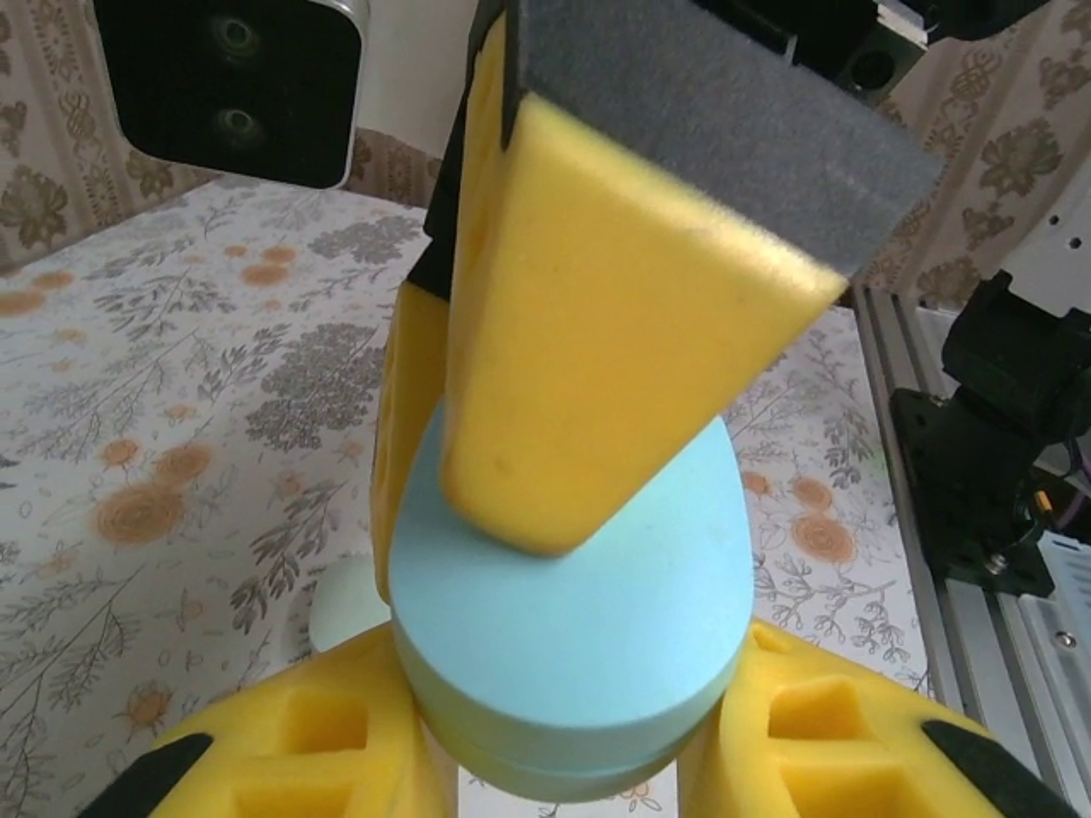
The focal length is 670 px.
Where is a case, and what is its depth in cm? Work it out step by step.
Position in the image: (580, 631)
Opposite edges: (391, 593), (749, 618)
Span in pixels = sqrt((749 - 391)^2 + (618 - 593)^2) = 359 px
Physical span ≈ 3.8 cm
Depth = focal length * physical span / span in pixels = 670 * 3.8 / 359 = 7.1 cm
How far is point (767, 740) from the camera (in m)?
0.061
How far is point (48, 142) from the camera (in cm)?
57.9
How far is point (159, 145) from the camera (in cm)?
13.1
